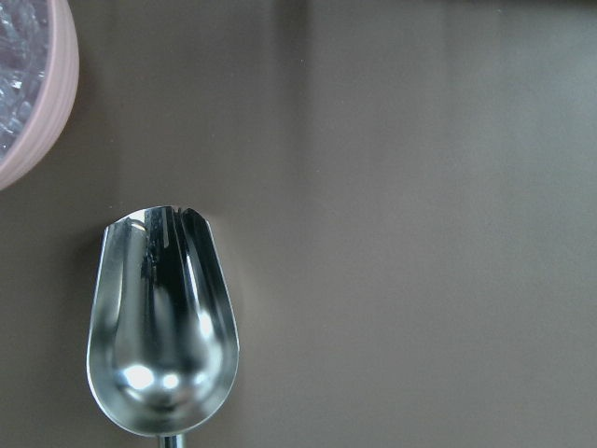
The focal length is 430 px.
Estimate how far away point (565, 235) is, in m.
0.321
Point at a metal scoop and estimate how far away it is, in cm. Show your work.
Pixel: (162, 347)
Edge pixels: (90, 318), (236, 334)
Size in the image = √((236 − 90)² + (334 − 318)²) = 147 px
True size ≈ 9.4 cm
Distance from the camera = focal length × true size / size in the image = 430 × 9.4 / 147 = 27.5 cm
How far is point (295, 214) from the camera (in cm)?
31.3
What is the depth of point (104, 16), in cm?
30.1
